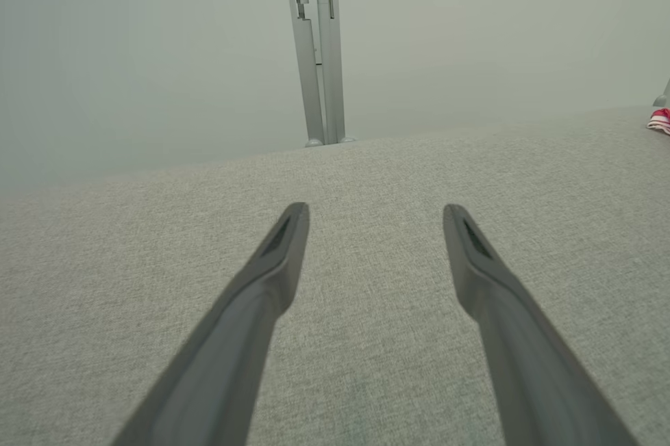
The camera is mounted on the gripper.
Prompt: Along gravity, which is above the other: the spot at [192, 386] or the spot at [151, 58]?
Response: the spot at [192, 386]

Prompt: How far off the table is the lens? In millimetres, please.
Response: 159 mm

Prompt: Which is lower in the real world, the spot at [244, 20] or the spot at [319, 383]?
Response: the spot at [319, 383]

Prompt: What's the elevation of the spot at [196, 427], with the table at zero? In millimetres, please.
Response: 101 mm

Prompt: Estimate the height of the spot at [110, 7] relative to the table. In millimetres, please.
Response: 123 mm

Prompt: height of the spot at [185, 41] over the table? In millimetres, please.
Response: 64 mm

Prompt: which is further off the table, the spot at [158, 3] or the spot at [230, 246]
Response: the spot at [158, 3]

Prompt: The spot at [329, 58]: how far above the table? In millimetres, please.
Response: 17 mm

